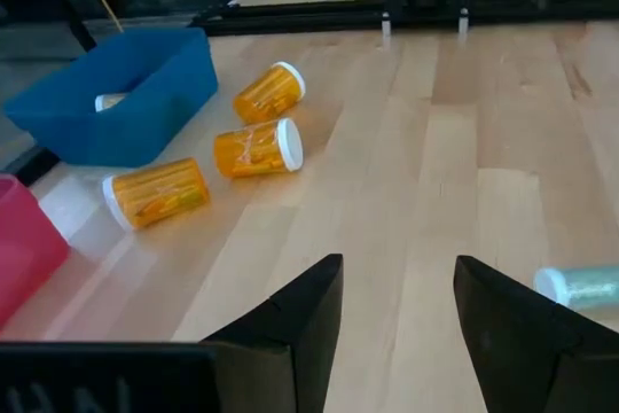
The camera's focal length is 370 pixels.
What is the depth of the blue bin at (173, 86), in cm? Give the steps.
True span ~ 19.6 cm
Edge pixels: (49, 149), (209, 50)
Span in the image = sqrt((209 - 49)**2 + (149 - 50)**2) = 188 px
Distance = focal length * true span / span in the image = 370 * 19.6 / 188 = 38.6 cm
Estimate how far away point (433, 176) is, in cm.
32.3
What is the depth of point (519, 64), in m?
0.449
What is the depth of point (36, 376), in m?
0.035
